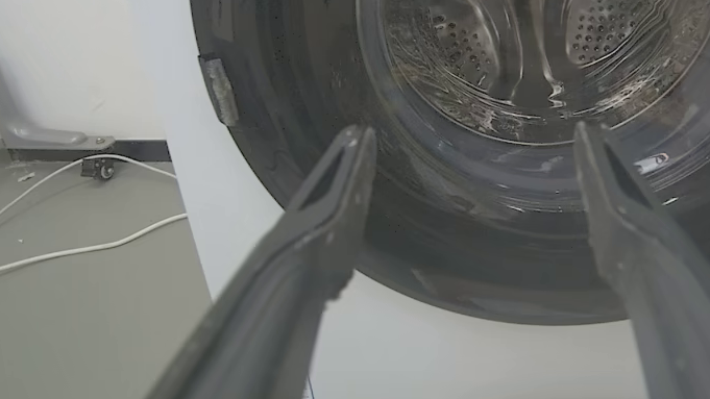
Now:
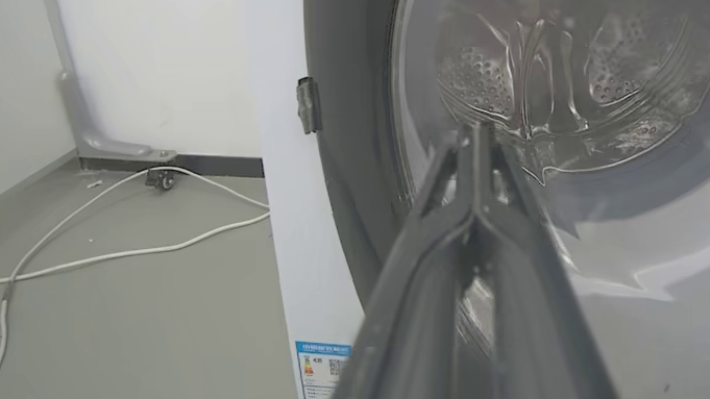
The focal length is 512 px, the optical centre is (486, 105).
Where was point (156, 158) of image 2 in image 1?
[92, 146]
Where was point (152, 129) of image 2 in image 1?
[85, 114]
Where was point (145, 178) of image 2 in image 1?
[80, 168]
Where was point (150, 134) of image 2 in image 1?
[84, 119]
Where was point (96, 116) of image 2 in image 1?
[21, 101]
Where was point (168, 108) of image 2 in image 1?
[101, 91]
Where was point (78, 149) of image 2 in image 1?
[4, 139]
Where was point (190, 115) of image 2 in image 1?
[126, 97]
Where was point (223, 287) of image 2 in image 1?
[168, 287]
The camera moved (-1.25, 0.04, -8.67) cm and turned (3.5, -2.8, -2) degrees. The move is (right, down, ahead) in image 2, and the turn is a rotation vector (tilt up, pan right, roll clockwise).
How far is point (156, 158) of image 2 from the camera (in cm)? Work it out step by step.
In image 1: (92, 146)
Lens distortion: too large to triangulate
Estimated depth ≈ 113.3 cm
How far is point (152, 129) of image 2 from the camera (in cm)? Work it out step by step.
In image 1: (85, 114)
Lens distortion: too large to triangulate
Estimated depth ≈ 114.1 cm
